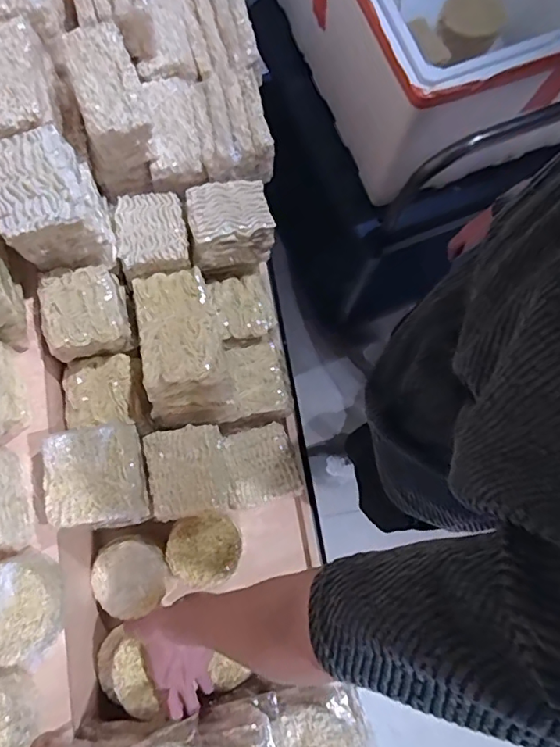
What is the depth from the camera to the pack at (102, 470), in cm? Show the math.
Edges: (40, 476), (146, 476)
Actual size across the line of sight: about 13.7 cm
Size in pixels = 146 - 40 = 106 px
Focal length: about 520 px
Distance = focal length * actual size / size in pixels = 520 * 13.7 / 106 = 67.2 cm
